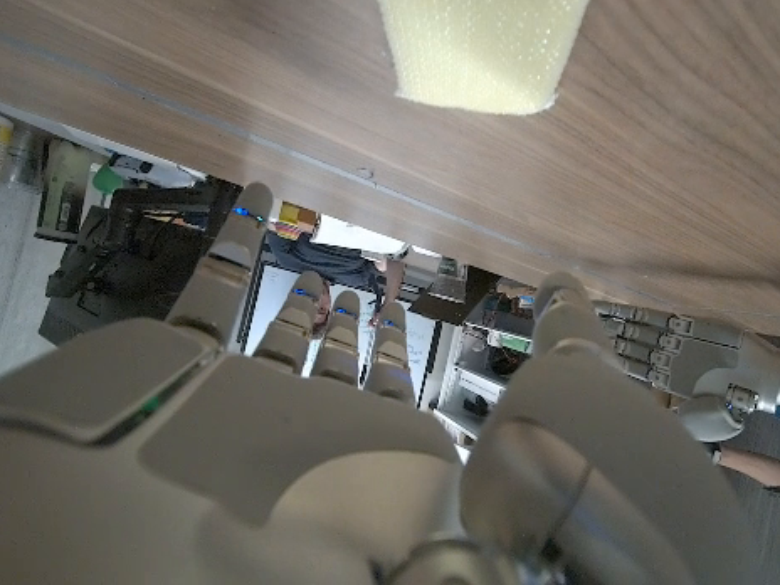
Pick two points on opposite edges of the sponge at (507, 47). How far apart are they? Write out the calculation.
True span ≈ 7.1 cm
Edges: (389, 47), (572, 47)
Span in pixels = 572 − 389 = 183 px
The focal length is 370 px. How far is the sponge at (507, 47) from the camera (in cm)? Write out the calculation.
Distance from the camera = focal length × true span ÷ span in pixels = 370 × 7.1 ÷ 183 = 14.4 cm
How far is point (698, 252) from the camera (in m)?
0.357
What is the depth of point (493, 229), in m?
0.457
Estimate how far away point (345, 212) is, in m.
0.584
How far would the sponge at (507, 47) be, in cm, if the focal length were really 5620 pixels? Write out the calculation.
Distance from the camera = focal length × true span ÷ span in pixels = 5620 × 7.1 ÷ 183 = 218.0 cm
